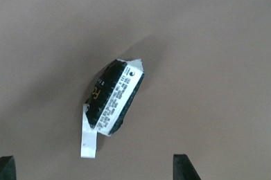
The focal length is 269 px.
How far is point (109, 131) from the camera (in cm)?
29.0
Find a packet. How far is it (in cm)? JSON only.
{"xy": [113, 96], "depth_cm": 27.4}
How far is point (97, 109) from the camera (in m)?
0.282
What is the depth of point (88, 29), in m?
0.294
